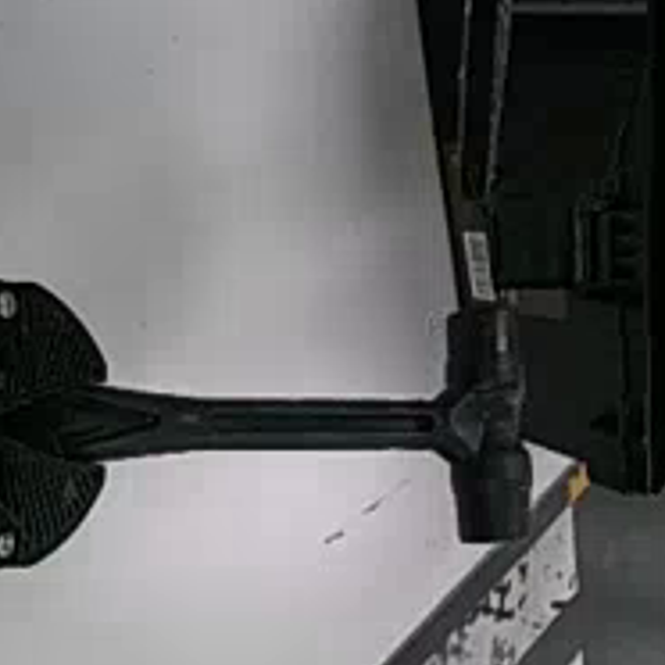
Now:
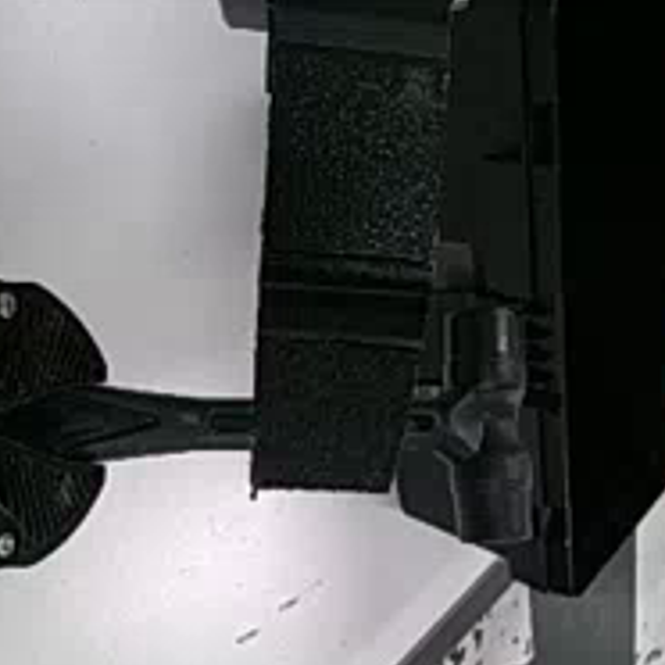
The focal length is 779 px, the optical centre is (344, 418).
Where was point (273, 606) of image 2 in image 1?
[357, 510]
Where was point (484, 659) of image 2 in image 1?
[529, 593]
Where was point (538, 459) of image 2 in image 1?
[619, 357]
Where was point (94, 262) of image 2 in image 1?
[196, 164]
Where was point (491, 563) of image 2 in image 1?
[565, 469]
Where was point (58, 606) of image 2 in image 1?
[168, 498]
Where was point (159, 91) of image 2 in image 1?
out of view
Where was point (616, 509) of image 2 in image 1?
out of view
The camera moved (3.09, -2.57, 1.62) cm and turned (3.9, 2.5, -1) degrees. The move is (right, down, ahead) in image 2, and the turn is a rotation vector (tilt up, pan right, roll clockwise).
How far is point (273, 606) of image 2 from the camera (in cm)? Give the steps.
Same point in image 1: (357, 510)
Lens distortion: small
Corrected for the turn = (357, 510) rotated by (-3.9, -2.5, 1) degrees = (321, 564)
Shift in x = 321 - 273 = 48 px
Pixels from centre = 321 - 344 = -23 px
Depth = (focal length × move right - pixels from centre × move ahead) / shift = (779 × 3.09 - (-23) × 1.62) / 48 = (2407.11 - (-37.26)) / 48 = 2444.37 / 48 = 50.9 cm
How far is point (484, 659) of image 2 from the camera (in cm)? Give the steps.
Same point in image 1: (529, 593)
Lens distortion: small
Corrected for the turn = (529, 593) rotated by (-3.9, -2.5, 1) degrees = (493, 651)
Shift in x = 493 - 484 = 9 px, too small to triangulate
Estimated depth ≈ 235.5 cm
